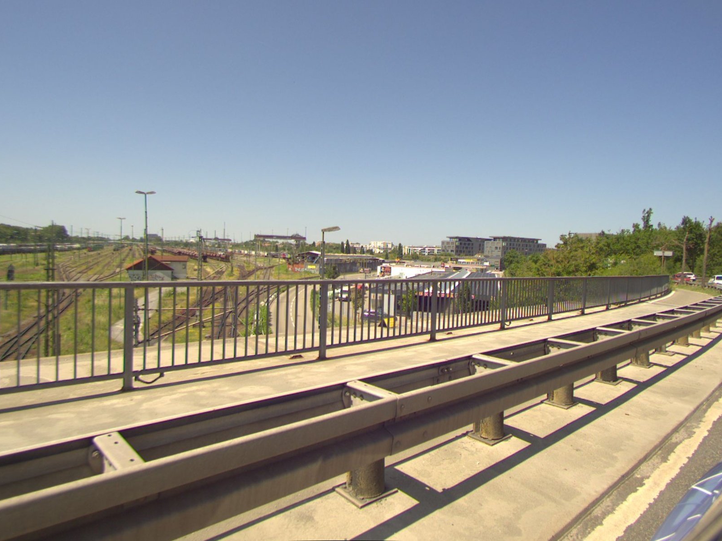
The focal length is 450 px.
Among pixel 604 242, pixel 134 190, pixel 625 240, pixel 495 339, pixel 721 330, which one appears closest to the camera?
pixel 495 339

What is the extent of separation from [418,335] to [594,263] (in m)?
54.4

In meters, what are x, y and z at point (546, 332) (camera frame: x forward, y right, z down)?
(8.59, 3.50, 1.14)

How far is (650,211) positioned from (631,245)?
546cm

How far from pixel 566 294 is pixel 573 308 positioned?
0.51 meters

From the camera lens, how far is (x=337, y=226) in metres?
19.2

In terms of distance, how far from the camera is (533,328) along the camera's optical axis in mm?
9048

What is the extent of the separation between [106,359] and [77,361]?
6.86 feet

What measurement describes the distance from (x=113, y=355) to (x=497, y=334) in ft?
127

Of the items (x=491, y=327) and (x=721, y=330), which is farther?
(x=721, y=330)

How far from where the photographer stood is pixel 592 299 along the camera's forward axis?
12.8m

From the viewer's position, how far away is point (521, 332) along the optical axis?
27.9 feet

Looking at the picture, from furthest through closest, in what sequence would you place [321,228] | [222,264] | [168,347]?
[222,264]
[168,347]
[321,228]

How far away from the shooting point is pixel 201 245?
52571 mm

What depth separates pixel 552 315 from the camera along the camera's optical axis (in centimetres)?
1076

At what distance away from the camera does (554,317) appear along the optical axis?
35.7 feet

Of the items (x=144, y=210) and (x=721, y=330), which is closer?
(x=721, y=330)

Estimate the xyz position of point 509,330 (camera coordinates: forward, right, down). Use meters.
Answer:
(8.68, 2.83, 1.11)

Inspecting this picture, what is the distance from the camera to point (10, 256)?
43.5 metres

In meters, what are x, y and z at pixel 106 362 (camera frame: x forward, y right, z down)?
(36.04, -20.79, 7.22)

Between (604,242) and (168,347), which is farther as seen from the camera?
(604,242)

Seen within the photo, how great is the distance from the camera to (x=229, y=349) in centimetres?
4234

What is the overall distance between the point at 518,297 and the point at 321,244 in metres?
10.9
